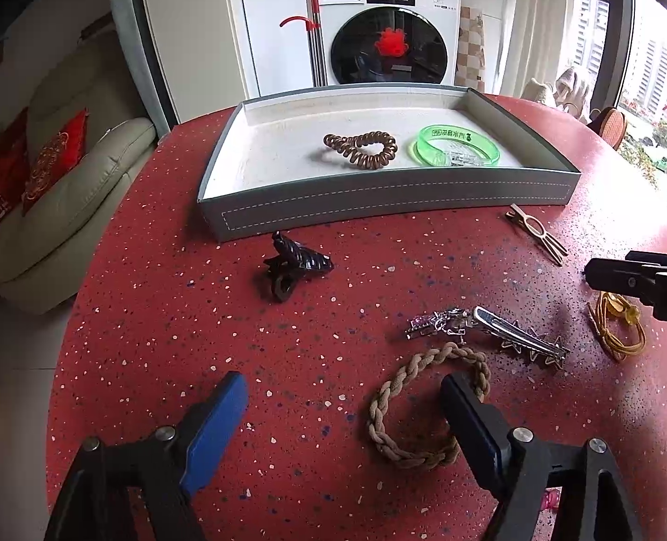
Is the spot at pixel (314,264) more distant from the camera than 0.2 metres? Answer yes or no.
No.

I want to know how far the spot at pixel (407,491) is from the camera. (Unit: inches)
3.4 inches.

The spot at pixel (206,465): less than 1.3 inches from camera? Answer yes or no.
No.

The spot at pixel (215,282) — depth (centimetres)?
16.4 centimetres.

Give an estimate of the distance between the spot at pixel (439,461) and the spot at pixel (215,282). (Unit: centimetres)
15.3 centimetres.

